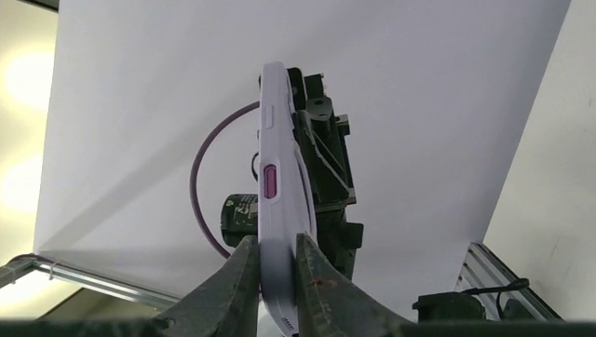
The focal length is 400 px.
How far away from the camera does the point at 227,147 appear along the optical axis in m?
0.810

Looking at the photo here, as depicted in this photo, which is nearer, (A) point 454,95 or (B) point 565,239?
(B) point 565,239

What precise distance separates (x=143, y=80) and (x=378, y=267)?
0.611 m

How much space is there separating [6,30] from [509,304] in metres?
2.491

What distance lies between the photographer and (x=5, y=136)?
2.135m

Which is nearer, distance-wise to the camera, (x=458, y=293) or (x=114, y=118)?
(x=458, y=293)

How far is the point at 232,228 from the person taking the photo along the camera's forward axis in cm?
38.5

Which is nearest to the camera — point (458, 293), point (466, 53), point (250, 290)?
point (250, 290)

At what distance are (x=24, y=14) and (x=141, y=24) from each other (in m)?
1.822

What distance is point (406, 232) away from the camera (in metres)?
0.802

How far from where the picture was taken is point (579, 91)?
582 millimetres

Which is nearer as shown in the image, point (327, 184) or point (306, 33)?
point (327, 184)

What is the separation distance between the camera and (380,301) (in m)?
0.832

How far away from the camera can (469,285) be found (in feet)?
2.442

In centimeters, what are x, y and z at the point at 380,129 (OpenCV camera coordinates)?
(15.6, -7.3, 77.6)

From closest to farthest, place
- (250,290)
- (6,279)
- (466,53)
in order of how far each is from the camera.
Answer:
(250,290)
(466,53)
(6,279)

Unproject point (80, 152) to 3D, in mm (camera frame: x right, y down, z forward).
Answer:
(-469, -35, 851)

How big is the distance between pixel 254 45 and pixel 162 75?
197 millimetres

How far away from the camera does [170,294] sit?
2.875ft

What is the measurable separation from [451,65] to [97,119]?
2.328 ft

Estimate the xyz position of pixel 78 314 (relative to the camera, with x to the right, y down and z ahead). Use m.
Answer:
(-1.840, 1.220, 3.227)

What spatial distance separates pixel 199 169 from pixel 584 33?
2.272 feet

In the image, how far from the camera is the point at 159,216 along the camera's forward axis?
2.792ft
